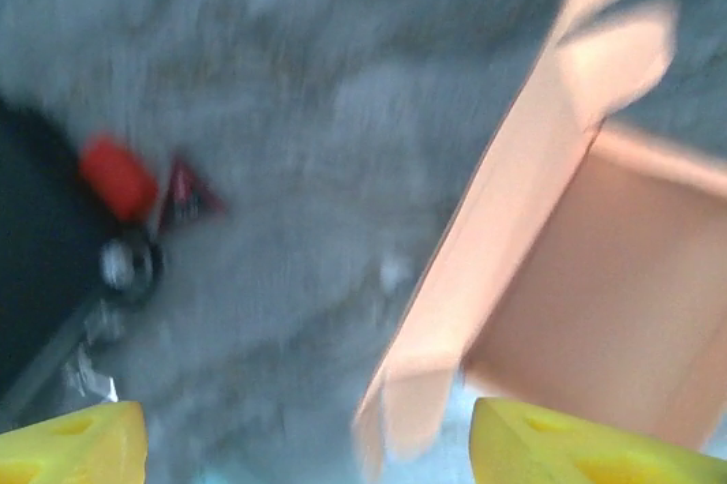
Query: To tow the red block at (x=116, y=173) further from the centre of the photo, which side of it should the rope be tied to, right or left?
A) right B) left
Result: B)
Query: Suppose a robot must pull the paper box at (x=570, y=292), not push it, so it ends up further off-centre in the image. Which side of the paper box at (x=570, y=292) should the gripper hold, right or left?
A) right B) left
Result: A)
